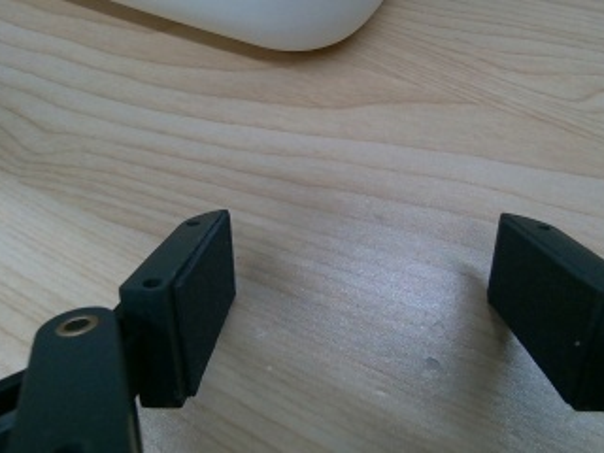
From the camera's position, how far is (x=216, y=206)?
0.118 metres

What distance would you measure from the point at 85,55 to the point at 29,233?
0.072 meters

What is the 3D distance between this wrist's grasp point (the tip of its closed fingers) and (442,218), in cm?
2.5

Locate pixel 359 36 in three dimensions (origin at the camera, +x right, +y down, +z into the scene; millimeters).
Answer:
(22, -70, 150)

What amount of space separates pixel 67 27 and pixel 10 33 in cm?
2.0

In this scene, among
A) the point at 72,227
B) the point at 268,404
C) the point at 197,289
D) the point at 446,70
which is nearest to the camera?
the point at 197,289

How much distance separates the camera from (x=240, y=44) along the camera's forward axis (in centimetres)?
15.1

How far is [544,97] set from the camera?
0.132m

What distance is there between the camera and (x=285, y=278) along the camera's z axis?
0.351 feet

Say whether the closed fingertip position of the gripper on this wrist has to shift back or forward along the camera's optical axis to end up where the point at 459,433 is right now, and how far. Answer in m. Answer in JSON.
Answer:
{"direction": "back", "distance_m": 0.024}

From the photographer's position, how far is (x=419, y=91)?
13.6 centimetres

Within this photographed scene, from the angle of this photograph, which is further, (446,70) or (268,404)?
(446,70)

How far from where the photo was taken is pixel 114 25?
15.9cm

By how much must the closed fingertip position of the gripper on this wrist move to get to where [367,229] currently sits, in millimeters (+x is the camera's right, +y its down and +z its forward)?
(2, -6, 1)

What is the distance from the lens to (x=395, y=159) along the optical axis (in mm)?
123

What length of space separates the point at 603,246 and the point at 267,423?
0.322ft

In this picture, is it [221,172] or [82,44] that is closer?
[221,172]

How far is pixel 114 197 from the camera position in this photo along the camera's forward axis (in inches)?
4.80

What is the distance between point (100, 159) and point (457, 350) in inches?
4.52

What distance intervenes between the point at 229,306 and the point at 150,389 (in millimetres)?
38

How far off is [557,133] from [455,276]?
0.063 metres

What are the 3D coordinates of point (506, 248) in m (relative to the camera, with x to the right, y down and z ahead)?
(0.042, 0.005, 0.082)

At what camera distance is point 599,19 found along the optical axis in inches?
5.90

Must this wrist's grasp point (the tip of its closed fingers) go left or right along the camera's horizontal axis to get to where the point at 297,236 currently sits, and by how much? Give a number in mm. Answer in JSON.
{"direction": "left", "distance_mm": 18}

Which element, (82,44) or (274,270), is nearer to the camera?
(274,270)

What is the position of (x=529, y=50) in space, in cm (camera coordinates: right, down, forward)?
(8.3, -6.4, 14.3)

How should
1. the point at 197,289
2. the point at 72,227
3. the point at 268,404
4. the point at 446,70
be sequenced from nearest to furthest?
the point at 197,289 → the point at 268,404 → the point at 72,227 → the point at 446,70
